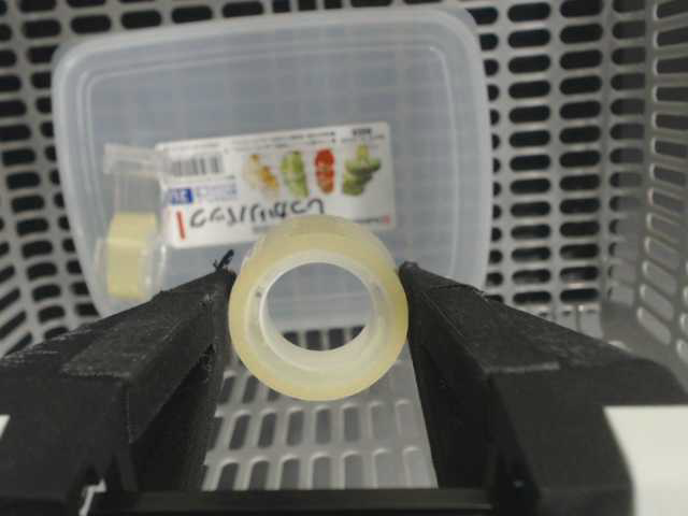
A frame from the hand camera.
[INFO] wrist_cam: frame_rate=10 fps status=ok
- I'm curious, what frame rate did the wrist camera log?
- 10 fps
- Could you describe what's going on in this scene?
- Two black gripper fingers are holding a pale yellow roll of tape above a grey slotted basket. In the basket is a clear plastic container with a label showing Japanese text and colourful food pictures. A small clear dispenser with yellow tape is at the left.
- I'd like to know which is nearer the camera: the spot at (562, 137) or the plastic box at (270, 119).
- That's the plastic box at (270, 119).
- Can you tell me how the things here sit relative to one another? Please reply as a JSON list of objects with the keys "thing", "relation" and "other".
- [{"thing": "yellowish ring-shaped roll", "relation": "between", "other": "black gripper fingers"}, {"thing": "clear plastic container", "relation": "in", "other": "grey slotted basket"}, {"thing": "printed label", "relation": "on", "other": "clear plastic container"}]
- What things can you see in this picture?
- Tape roll, gripper fingers, labelled clear container, small tape dispenser, slotted basket
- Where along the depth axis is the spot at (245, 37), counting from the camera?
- 32.3 centimetres, roughly.
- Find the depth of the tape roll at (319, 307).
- About 35.6 centimetres.
